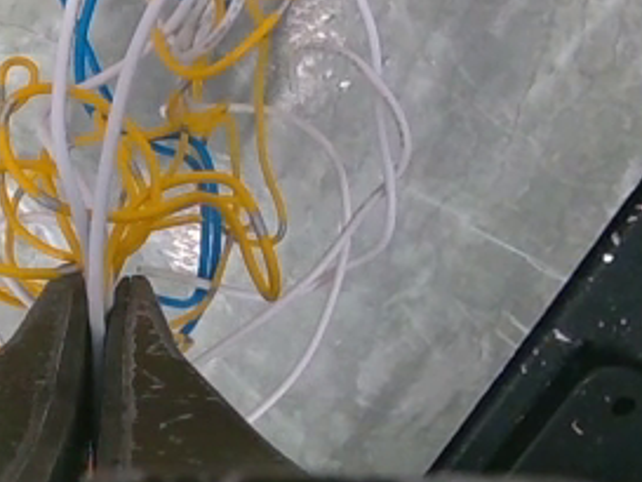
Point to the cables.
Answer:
(186, 38)

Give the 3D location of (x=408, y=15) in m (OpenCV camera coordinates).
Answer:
(0.020, -0.054, 0.224)

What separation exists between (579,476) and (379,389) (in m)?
0.06

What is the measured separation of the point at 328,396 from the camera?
0.27 meters

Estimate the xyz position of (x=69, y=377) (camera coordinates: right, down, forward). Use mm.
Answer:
(-27, 15, 97)

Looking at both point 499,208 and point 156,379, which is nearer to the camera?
point 156,379

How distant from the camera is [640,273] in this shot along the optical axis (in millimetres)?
262

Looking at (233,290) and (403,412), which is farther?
(403,412)

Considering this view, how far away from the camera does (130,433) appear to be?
0.08 metres

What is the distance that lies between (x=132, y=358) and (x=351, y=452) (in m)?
0.18

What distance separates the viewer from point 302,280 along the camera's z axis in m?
0.25

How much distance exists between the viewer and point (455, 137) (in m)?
0.24

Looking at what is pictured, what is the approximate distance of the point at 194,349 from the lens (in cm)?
25.5

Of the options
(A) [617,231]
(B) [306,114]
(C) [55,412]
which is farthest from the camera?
(A) [617,231]

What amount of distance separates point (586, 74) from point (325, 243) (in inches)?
3.00

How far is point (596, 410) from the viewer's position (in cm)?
27.2

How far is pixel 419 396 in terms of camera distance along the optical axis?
0.890ft

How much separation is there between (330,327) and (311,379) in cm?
1.7
